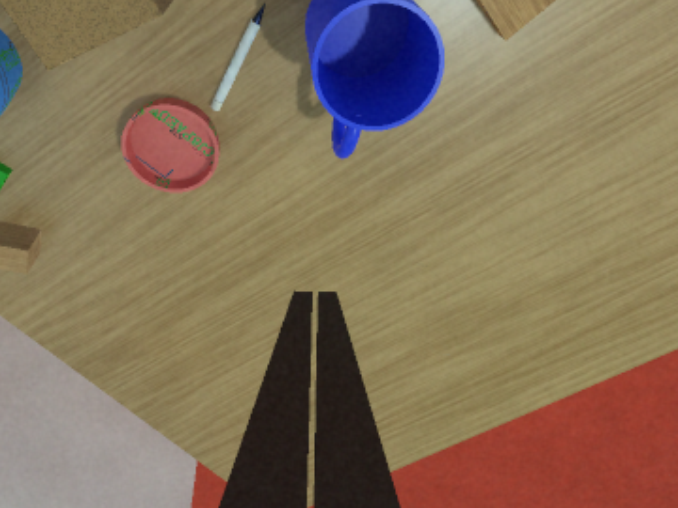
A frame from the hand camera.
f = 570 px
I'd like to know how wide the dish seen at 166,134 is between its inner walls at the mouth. 3 inches
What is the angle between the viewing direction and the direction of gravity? 36 deg
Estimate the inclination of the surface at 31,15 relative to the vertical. 90 deg
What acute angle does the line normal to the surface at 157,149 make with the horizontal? 90 deg
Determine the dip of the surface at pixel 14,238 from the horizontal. 89 deg
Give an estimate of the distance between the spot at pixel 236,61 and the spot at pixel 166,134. 3 inches
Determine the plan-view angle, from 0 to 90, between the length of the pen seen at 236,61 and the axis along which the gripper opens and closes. 62 deg
